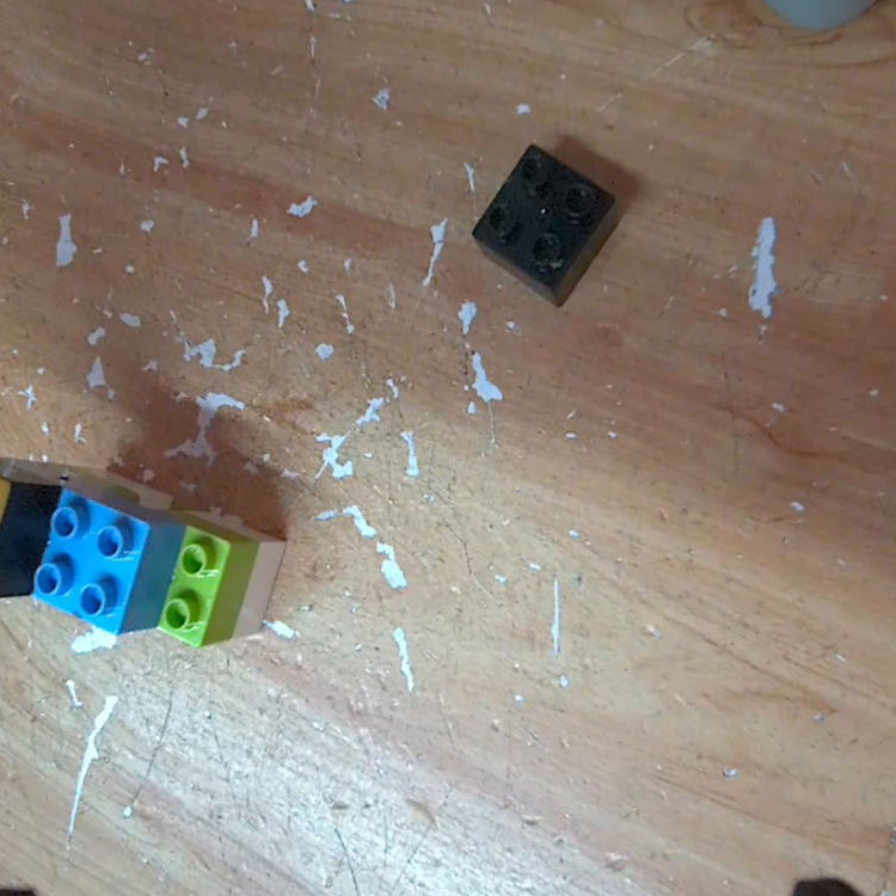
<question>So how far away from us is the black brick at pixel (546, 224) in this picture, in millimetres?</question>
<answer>241 mm</answer>
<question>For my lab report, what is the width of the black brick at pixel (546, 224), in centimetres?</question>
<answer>3.5 cm</answer>
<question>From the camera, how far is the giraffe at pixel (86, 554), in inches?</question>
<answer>9.2 in</answer>
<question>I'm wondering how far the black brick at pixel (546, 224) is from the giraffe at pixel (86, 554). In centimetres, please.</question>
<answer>16.3 cm</answer>
